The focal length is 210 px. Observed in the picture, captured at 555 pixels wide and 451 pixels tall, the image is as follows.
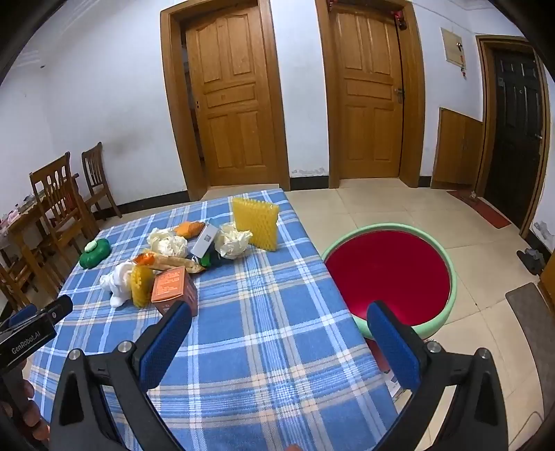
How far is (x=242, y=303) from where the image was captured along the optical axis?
25.1cm

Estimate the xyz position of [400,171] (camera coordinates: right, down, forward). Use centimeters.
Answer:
(133.5, -76.3, 195.6)

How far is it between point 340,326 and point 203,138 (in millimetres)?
2207

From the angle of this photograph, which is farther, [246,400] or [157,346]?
[246,400]

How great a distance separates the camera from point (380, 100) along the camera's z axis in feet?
5.083

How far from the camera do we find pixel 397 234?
0.372 metres

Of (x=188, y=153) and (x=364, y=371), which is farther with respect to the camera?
(x=188, y=153)

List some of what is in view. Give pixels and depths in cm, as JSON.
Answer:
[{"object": "yellow foam sheet", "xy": [256, 222], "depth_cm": 30.7}, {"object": "orange box", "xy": [173, 289], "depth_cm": 21.9}]

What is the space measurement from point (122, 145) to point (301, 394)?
94.61 inches

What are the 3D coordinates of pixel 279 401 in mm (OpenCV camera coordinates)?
(1, 142, 149)

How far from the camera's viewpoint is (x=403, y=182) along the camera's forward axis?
194.1cm

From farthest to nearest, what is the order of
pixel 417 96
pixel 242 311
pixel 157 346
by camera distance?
1. pixel 417 96
2. pixel 242 311
3. pixel 157 346

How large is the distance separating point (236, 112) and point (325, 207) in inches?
47.69

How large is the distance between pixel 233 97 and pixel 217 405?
2.114 m

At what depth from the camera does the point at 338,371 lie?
0.167m

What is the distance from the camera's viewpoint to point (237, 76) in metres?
1.481

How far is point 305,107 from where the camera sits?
4.772 ft

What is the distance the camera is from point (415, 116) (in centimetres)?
143.6
